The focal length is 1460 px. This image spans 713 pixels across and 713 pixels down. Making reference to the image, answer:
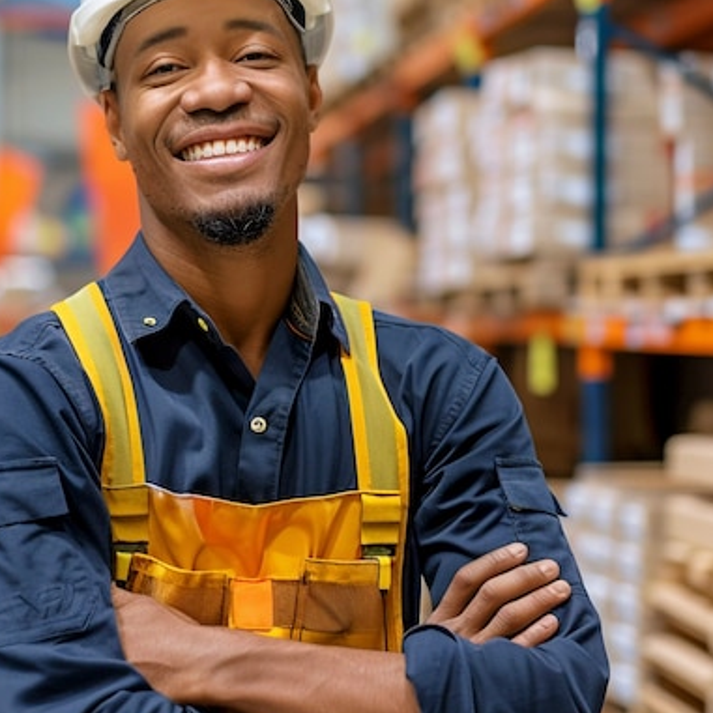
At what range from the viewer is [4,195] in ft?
47.8

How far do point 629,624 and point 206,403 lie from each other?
2.79 meters

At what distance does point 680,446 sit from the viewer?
4442 mm

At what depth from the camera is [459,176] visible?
5915 mm

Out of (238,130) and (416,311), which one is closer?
(238,130)

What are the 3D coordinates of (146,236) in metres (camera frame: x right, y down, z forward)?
(-0.31, -0.18, 2.17)

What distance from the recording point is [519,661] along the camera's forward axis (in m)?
1.88

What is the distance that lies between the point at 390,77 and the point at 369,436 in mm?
5988

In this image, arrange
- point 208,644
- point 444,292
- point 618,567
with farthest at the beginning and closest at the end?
point 444,292 > point 618,567 > point 208,644

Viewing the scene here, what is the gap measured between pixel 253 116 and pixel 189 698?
806mm

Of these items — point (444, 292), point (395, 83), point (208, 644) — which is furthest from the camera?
point (395, 83)

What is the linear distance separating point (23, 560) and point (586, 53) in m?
3.87

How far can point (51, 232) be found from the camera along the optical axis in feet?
65.8

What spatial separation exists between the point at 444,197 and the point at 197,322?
4.20 m

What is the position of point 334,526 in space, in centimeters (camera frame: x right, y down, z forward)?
(-3, 23, 201)

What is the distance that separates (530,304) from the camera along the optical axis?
517 centimetres

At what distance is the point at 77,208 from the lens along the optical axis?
810 inches

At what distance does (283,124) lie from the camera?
2.09m

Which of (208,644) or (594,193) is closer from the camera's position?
(208,644)

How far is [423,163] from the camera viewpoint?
646 cm

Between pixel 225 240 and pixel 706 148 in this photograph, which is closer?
pixel 225 240

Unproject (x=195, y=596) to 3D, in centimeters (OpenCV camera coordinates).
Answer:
(-21, 32, 195)

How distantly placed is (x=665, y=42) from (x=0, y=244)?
10.2 meters
